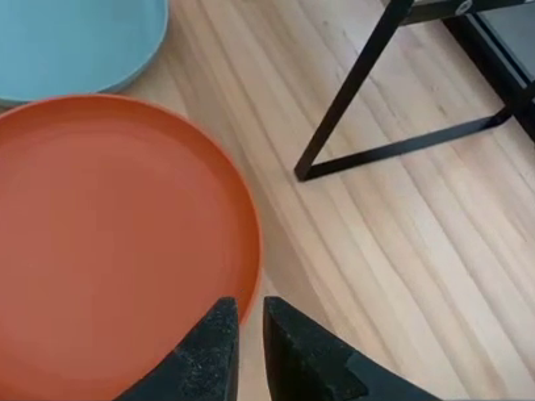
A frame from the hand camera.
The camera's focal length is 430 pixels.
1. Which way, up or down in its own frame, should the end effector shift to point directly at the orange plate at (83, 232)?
To aim directly at the orange plate at (83, 232), the end effector must shift, in its own frame, down.
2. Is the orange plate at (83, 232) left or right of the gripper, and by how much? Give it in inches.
3.7 inches to the left.
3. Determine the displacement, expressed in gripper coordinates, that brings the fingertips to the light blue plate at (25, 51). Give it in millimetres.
It's 150 millimetres to the left, 75 millimetres up and 246 millimetres forward.
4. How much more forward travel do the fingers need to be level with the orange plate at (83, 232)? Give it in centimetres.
It's 15.6 centimetres.
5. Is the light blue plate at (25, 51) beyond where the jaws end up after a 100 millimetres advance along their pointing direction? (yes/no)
Yes.
